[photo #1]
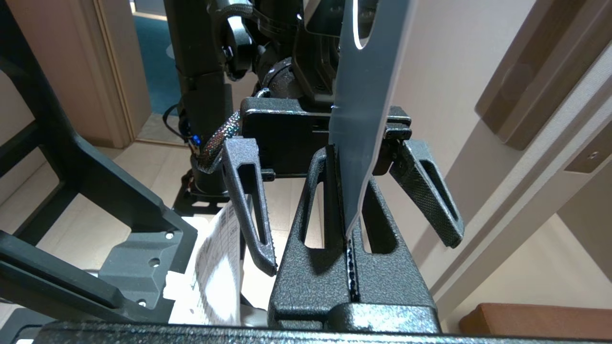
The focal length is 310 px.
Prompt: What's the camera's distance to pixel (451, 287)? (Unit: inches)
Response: Around 15 inches

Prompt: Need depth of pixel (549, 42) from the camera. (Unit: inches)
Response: Around 9 inches

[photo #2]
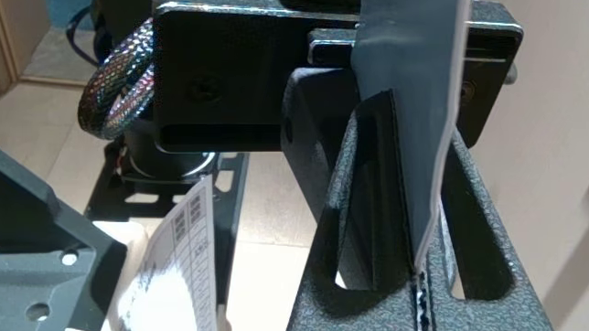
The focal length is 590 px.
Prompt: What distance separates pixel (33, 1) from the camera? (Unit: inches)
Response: Around 65 inches

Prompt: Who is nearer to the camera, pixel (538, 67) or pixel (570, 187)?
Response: Pixel (570, 187)

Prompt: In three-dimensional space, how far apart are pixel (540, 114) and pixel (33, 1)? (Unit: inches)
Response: Around 62 inches

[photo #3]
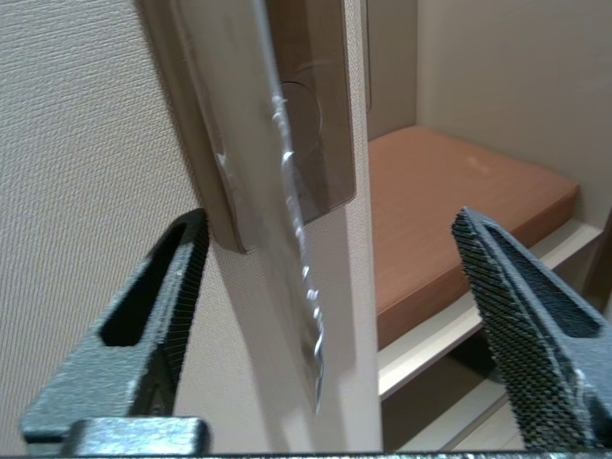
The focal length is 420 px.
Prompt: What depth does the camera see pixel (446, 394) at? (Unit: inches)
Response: Around 36 inches

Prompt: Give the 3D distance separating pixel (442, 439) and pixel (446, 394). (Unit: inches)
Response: Around 4 inches

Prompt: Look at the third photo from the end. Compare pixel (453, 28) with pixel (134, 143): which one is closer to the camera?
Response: Pixel (453, 28)

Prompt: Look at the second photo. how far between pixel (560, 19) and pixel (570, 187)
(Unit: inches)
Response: Around 5 inches

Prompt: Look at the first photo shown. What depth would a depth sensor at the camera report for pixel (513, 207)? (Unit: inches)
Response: Around 12 inches

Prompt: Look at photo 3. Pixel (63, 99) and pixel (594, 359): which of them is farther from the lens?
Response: Pixel (63, 99)

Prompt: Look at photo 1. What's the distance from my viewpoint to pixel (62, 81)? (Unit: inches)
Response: Around 52 inches

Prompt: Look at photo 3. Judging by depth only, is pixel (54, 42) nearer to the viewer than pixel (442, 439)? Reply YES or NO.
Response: YES

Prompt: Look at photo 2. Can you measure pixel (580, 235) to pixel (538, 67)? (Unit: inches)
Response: Around 6 inches

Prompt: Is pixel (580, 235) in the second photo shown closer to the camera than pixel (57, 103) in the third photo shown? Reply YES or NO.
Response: NO

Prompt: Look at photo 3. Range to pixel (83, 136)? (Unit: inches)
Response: Around 6 inches

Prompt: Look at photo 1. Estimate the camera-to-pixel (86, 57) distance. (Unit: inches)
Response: Around 49 inches

